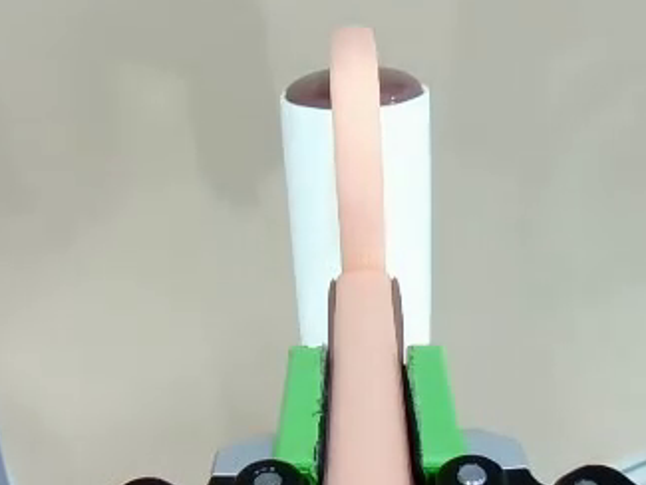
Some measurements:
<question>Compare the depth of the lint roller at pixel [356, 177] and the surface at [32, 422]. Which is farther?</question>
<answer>surface at [32, 422]</answer>
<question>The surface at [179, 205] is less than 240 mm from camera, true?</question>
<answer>No</answer>
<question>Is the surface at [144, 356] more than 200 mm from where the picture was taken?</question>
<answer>Yes</answer>
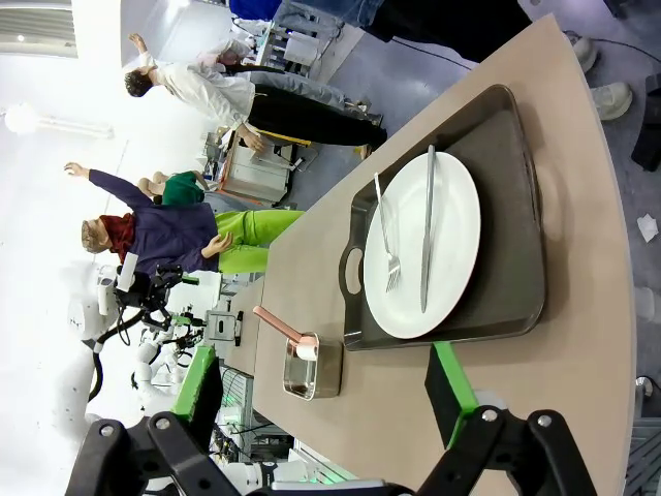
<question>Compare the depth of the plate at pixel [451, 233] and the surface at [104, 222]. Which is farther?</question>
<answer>surface at [104, 222]</answer>
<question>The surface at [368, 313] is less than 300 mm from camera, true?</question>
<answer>No</answer>
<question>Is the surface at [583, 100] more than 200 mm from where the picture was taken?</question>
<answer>Yes</answer>
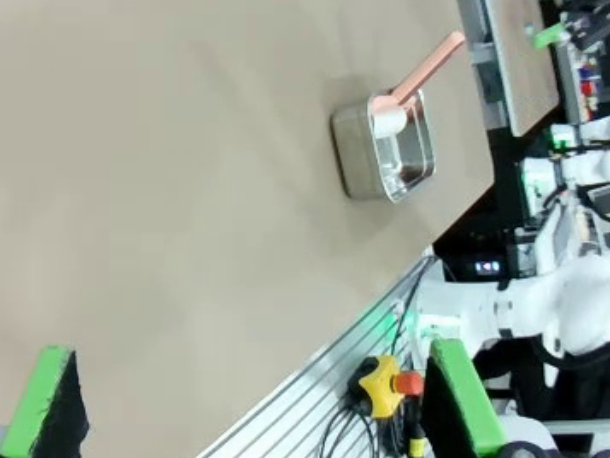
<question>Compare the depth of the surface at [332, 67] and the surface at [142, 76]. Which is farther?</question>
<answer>surface at [332, 67]</answer>
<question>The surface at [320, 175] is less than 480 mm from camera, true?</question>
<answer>No</answer>
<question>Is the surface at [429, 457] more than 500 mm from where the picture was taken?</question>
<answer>Yes</answer>
